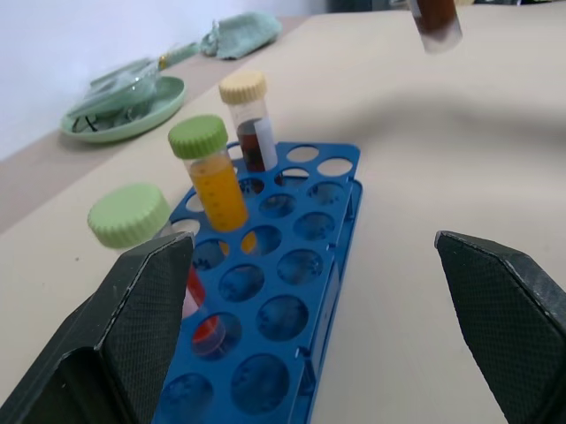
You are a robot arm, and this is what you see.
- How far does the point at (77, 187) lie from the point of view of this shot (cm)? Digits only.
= 42.3
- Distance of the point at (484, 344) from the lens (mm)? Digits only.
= 78
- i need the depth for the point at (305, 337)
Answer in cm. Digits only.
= 16.7
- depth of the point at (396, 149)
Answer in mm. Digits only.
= 349
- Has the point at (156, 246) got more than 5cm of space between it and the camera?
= yes
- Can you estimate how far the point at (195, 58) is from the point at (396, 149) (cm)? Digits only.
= 57.0
